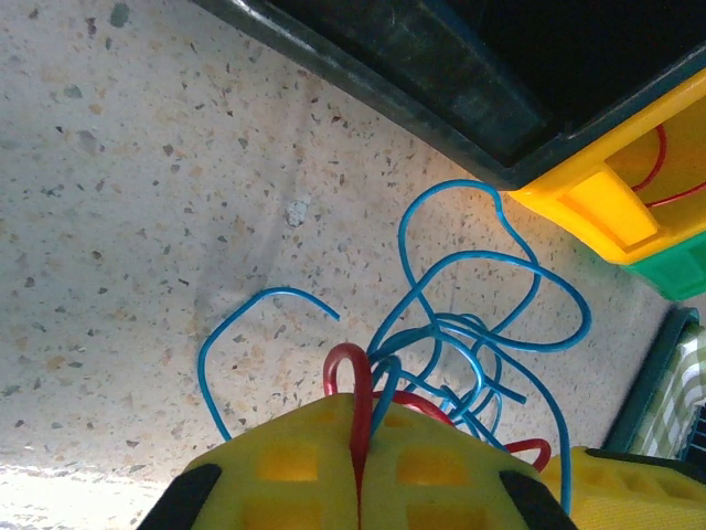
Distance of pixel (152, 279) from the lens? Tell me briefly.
10.7 cm.
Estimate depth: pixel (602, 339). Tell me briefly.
Approximately 30.8 cm.
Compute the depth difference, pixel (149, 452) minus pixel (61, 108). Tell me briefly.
2.4 cm behind.
